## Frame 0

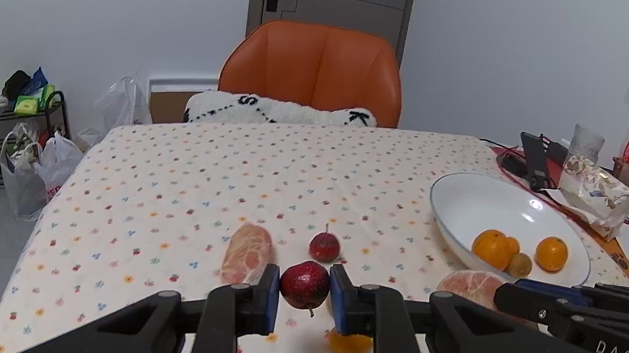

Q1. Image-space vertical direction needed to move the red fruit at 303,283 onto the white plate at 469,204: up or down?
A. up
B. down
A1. A.

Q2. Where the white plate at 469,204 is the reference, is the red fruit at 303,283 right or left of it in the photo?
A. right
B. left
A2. B.

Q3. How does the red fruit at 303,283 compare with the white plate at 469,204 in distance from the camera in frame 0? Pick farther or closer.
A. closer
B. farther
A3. A.

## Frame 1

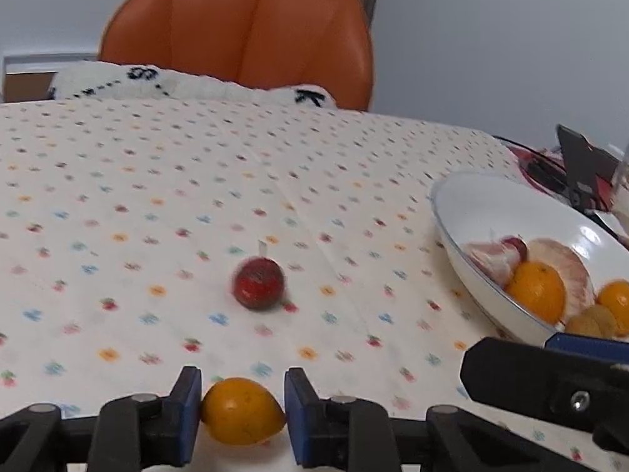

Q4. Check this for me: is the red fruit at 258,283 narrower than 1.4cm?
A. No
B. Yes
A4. A.

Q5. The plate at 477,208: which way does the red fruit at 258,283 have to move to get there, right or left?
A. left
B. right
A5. B.

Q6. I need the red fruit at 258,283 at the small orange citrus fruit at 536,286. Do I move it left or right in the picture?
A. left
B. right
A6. B.

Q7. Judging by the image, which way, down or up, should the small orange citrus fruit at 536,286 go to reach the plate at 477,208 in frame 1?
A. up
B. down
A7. A.

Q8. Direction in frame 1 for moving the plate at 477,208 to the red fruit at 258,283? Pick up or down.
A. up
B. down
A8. B.

